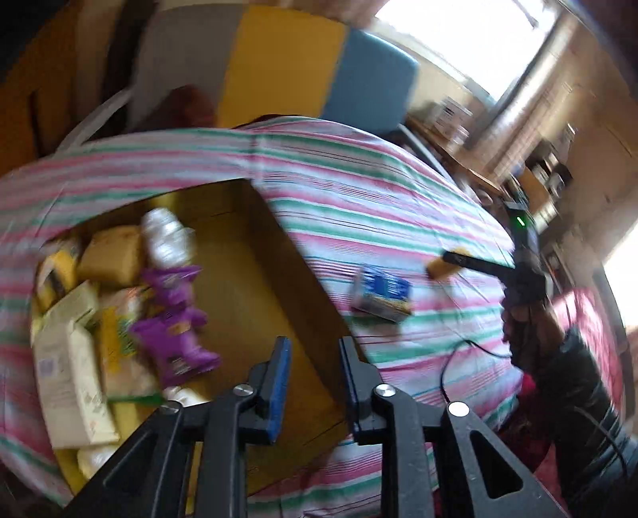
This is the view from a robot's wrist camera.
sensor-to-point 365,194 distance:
43.1 cm.
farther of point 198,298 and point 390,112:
Point 390,112.
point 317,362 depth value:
22.8 cm.
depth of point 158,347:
14.9 cm.
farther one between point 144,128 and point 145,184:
Point 144,128.
